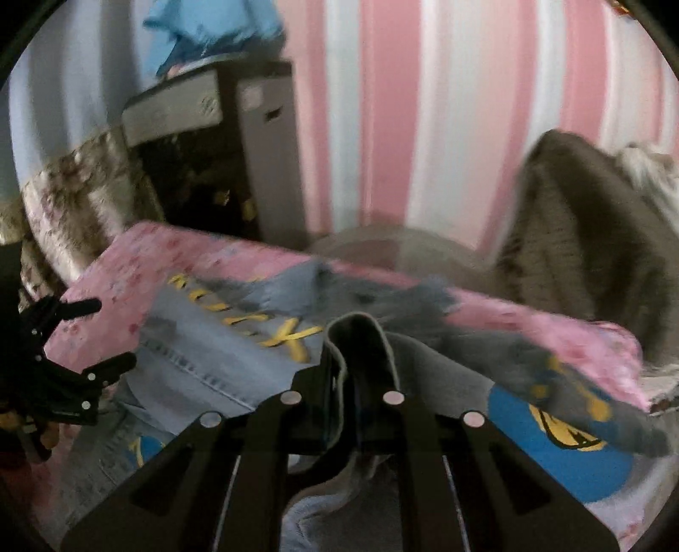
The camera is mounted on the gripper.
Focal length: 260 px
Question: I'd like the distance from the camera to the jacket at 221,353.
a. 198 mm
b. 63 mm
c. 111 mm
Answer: a

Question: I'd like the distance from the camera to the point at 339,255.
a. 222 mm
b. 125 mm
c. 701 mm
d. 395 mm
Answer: c

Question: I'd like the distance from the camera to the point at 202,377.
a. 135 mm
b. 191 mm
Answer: b

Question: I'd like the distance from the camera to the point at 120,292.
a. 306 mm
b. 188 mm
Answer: a

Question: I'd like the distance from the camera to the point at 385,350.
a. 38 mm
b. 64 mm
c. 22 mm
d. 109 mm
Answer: d

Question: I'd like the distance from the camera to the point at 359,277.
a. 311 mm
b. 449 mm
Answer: a

